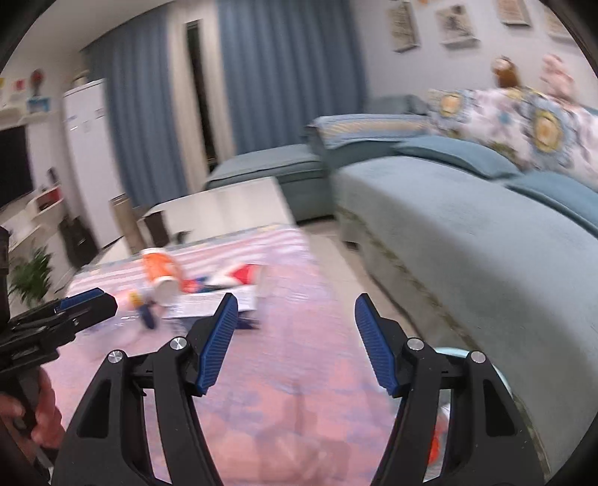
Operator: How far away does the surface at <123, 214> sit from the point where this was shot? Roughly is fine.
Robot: 51 cm
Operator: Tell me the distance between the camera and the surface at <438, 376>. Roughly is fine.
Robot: 5 cm
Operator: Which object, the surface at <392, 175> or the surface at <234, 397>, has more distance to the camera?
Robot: the surface at <392, 175>
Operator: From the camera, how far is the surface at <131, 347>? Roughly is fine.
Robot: 26 cm
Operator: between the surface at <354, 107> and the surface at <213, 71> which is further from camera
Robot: the surface at <354, 107>
